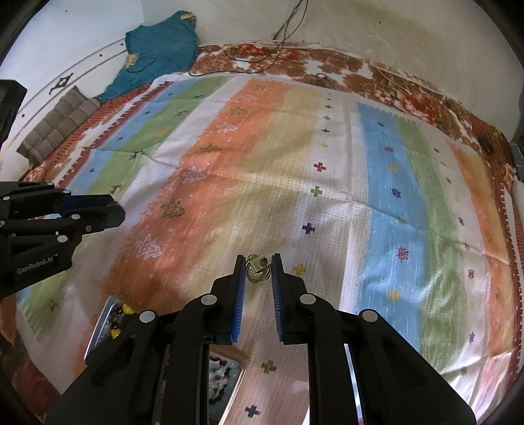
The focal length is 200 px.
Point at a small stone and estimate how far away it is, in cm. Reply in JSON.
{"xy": [259, 269], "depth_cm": 12.8}
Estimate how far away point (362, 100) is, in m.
0.47
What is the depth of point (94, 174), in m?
0.32
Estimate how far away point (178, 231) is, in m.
0.25
